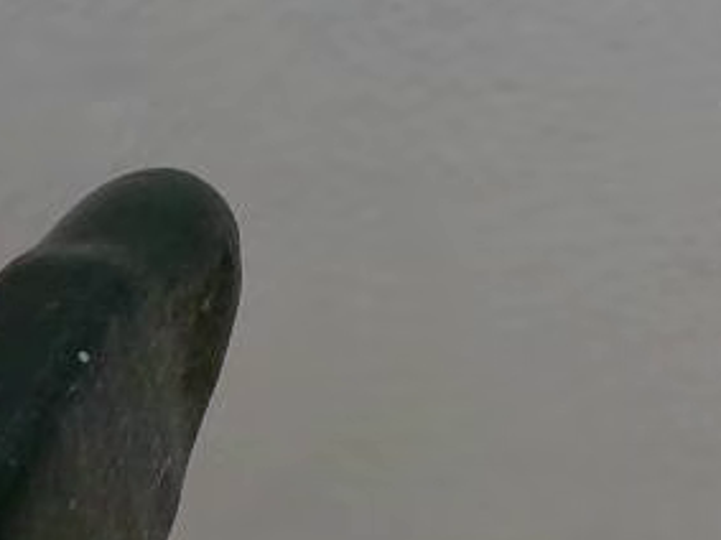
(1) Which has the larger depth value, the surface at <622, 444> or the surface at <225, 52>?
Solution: The surface at <622, 444>
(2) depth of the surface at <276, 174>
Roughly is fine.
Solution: 21 centimeters
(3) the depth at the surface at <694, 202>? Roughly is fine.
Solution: 24 centimeters
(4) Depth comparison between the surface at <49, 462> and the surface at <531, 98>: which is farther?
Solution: The surface at <531, 98>
